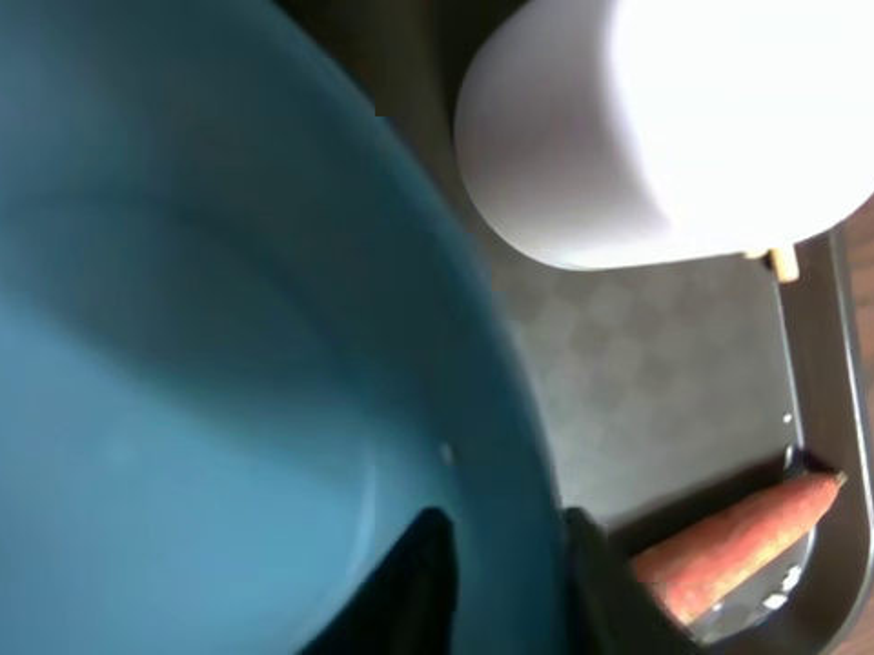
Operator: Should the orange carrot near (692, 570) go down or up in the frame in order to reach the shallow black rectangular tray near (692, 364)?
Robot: Up
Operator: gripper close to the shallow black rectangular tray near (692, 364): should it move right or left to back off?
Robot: Left
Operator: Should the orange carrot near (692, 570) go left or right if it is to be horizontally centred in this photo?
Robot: Left
